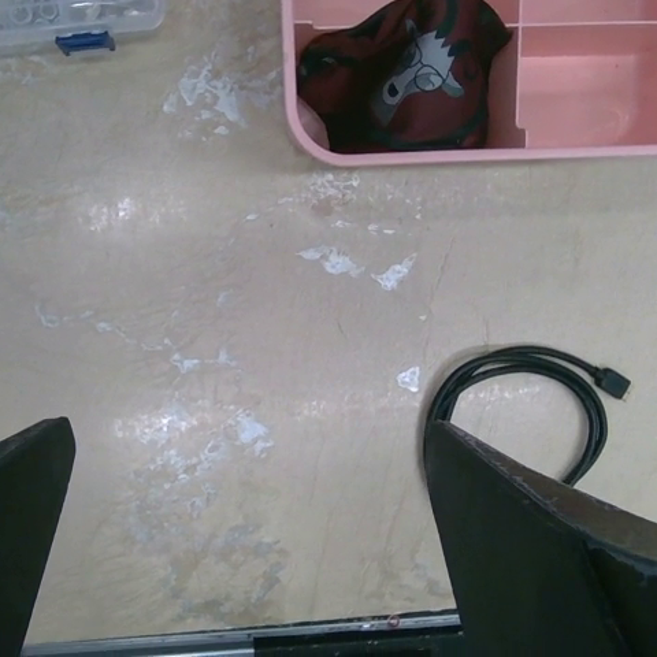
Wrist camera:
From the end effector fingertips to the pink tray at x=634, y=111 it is 13.7 inches.
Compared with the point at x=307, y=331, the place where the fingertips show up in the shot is lower.
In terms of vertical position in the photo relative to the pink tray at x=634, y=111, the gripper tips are further down.
